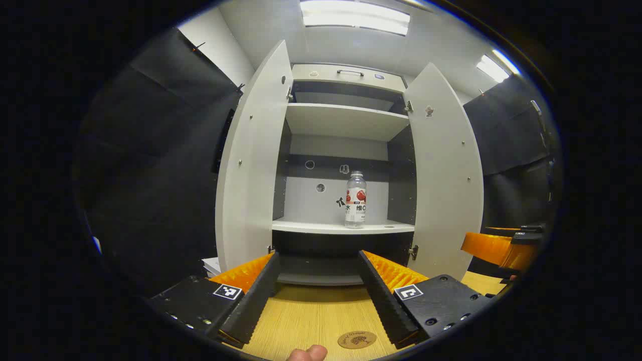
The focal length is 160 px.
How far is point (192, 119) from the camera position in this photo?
585 mm

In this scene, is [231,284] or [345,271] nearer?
[231,284]

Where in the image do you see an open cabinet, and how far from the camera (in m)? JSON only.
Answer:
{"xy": [346, 120], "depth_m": 0.574}

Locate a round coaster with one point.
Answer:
(356,339)

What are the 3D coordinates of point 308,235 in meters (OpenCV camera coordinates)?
(-0.053, 0.271, 0.679)

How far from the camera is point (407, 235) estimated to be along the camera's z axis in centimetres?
47.2

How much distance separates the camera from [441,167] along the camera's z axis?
340 mm

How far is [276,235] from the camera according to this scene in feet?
1.54

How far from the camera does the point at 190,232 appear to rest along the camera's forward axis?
570 mm

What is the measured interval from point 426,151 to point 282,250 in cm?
73.5

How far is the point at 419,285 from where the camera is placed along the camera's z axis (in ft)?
0.21

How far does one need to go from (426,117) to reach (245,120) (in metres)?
0.50

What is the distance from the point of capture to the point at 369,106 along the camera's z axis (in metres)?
0.67

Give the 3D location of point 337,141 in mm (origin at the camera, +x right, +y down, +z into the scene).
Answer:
(81, -218, 728)

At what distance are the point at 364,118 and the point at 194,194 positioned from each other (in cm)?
88.1

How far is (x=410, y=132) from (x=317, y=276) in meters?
0.67

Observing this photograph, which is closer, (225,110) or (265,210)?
(265,210)

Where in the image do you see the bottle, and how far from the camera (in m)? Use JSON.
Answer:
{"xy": [355, 199], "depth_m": 0.464}

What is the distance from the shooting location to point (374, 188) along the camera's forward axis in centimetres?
71.5

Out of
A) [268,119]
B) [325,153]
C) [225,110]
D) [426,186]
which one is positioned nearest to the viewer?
[268,119]
